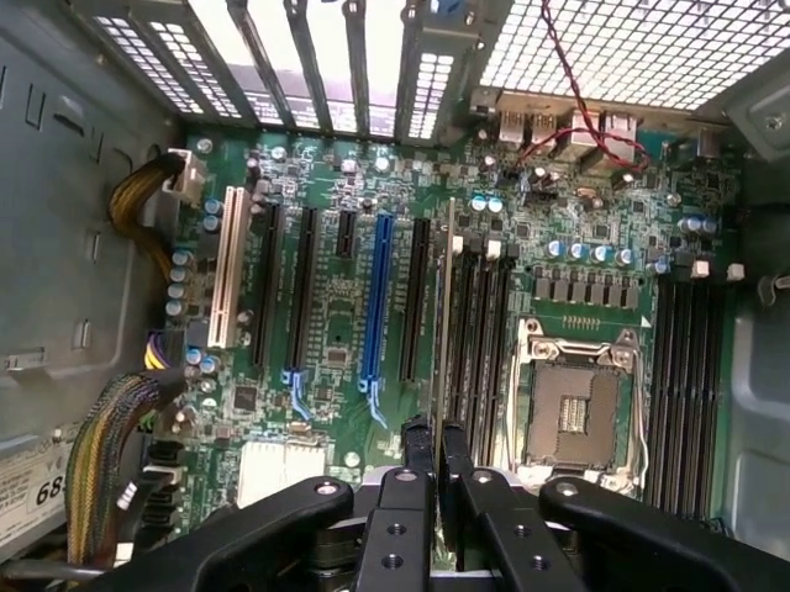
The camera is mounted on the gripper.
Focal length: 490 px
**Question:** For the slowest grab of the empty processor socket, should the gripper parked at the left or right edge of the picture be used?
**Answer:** left

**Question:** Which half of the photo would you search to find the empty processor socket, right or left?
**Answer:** right

